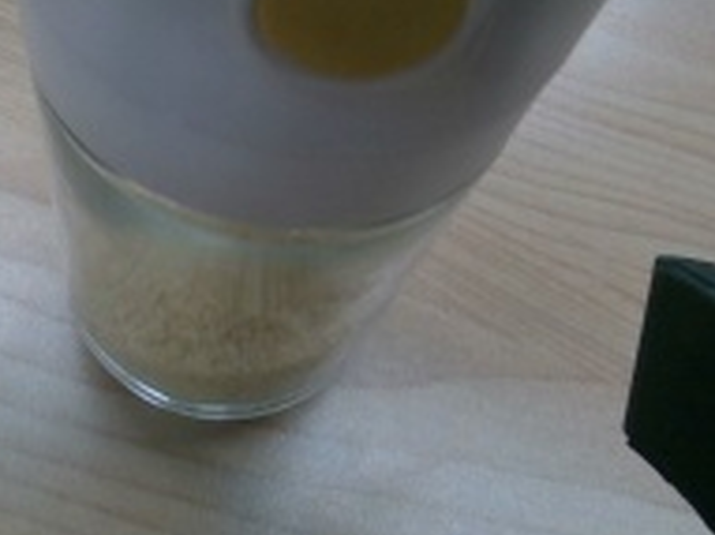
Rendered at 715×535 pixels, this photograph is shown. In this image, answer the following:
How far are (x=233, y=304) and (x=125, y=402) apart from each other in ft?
0.188

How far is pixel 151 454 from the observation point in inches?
5.86

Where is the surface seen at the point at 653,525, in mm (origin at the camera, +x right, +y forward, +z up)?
(55, 169, -49)

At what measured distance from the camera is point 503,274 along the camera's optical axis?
7.32 inches

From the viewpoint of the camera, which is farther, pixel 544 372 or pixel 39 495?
pixel 544 372

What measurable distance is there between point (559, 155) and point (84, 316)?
121 millimetres

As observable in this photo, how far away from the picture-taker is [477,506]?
0.528 ft

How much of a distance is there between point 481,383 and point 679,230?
0.216ft

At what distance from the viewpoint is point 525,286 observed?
7.32 inches

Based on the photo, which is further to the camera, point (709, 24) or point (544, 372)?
point (709, 24)

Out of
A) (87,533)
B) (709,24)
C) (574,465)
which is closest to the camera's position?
(87,533)

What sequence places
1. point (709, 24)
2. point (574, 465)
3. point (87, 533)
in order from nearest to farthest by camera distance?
point (87, 533) < point (574, 465) < point (709, 24)

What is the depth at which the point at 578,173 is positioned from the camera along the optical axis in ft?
0.668

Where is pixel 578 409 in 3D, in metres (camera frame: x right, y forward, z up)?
(0.043, 0.176, -0.028)

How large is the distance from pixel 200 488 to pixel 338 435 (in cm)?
2.9

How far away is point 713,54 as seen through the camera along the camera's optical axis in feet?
0.766

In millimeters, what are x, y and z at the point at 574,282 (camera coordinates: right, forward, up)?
(46, 189, -3)

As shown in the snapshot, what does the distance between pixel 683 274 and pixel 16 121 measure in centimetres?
14.0

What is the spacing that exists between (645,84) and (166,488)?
0.158 m

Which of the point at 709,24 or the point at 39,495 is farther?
the point at 709,24

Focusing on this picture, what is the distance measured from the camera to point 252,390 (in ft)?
0.452

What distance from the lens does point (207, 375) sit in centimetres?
13.0

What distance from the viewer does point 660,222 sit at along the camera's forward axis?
0.203m
